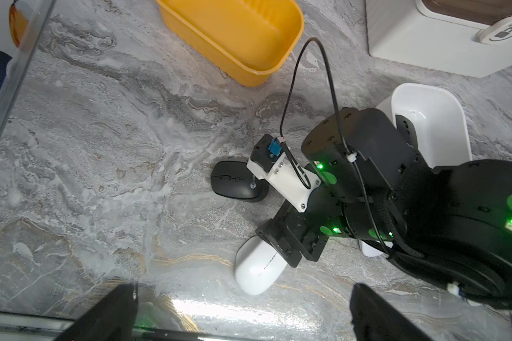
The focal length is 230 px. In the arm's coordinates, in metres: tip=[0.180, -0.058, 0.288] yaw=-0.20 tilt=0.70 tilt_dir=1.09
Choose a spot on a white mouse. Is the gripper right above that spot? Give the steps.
White mouse: at (260, 263)
Where the gripper would land: (204, 241)
Gap right in the picture ~ 0.083 m
Gap up in the picture ~ -0.030 m
Picture right, in the arm's axes = (cos(yaw), sin(yaw)) = (cos(-0.20), sin(-0.20)) = (0.980, -0.199)
Picture up, in the arm's axes = (-sin(yaw), cos(yaw)) = (0.199, 0.980)
Move = gap right * picture right + gap up * picture up = 0.083 * (0.980, -0.199) + (-0.030) * (0.199, 0.980) = (0.075, -0.046) m
Target = tip + move = (0.180, -0.058) + (0.075, -0.046) = (0.255, -0.104) m
Length of the move = sqrt(0.075**2 + (-0.046)**2) = 0.088 m
Lined up (within 0.02 m)? 0.088 >= 0.02, so no
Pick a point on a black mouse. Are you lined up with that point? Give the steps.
Black mouse: at (235, 183)
Where the gripper would land: (204, 241)
Gap right in the picture ~ 0.045 m
Gap up in the picture ~ 0.085 m
Picture right, in the arm's axes = (cos(yaw), sin(yaw)) = (cos(-0.20), sin(-0.20)) = (0.980, -0.199)
Picture up, in the arm's axes = (-sin(yaw), cos(yaw)) = (0.199, 0.980)
Move = gap right * picture right + gap up * picture up = 0.045 * (0.980, -0.199) + 0.085 * (0.199, 0.980) = (0.061, 0.074) m
Target = tip + move = (0.180, -0.058) + (0.061, 0.074) = (0.241, 0.016) m
Length of the move = sqrt(0.061**2 + 0.074**2) = 0.096 m
Lined up (within 0.02 m)? 0.096 >= 0.02, so no
